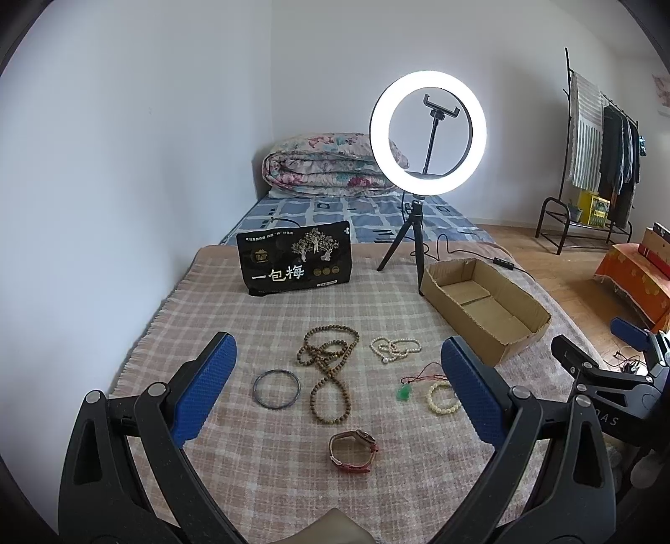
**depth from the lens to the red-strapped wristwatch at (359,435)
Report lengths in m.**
0.264

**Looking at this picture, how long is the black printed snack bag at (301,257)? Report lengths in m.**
0.235

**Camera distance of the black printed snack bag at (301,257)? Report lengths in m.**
0.539

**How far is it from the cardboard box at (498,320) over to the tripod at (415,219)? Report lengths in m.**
0.282

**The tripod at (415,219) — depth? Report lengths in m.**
0.537

